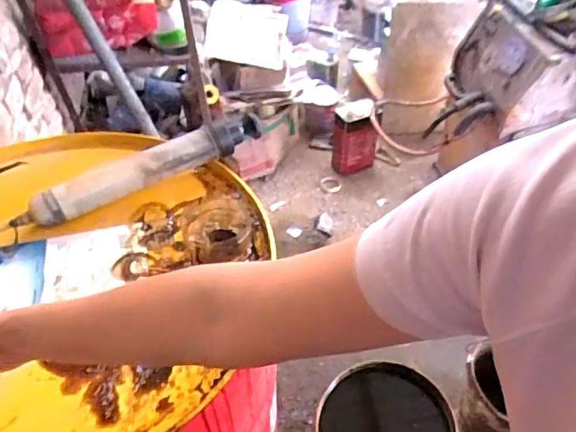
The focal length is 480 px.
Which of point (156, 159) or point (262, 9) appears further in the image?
point (262, 9)

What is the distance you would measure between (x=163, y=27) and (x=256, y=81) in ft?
1.486

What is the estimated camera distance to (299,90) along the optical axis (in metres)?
2.100

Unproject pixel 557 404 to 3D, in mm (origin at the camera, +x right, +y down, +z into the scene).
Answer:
(142, 99, 239)

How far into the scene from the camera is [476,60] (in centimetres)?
161.1

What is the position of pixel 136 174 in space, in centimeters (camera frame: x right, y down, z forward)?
(-22.6, -6.3, 76.1)

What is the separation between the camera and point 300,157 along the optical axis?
2115 millimetres

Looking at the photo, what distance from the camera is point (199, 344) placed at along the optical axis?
38.6cm

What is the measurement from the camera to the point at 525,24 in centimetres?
149.5

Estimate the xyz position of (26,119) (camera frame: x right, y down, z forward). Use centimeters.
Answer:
(-60.4, -22.5, 119.8)

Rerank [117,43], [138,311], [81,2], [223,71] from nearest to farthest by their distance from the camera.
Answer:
[138,311], [81,2], [117,43], [223,71]

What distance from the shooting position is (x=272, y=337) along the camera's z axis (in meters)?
0.350

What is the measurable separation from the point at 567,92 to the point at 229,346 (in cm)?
151.9

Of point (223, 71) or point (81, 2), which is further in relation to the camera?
point (223, 71)

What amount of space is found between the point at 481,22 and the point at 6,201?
155.4 cm

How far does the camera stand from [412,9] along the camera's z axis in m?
2.034

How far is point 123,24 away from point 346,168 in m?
1.013

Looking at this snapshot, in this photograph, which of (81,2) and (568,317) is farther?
(81,2)

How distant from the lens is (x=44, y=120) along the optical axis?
4.211ft

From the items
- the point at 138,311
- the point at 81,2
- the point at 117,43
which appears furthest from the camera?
the point at 117,43

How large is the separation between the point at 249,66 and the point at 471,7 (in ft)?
3.312

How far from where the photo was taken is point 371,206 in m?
1.973

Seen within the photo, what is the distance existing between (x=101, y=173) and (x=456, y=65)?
1446 millimetres
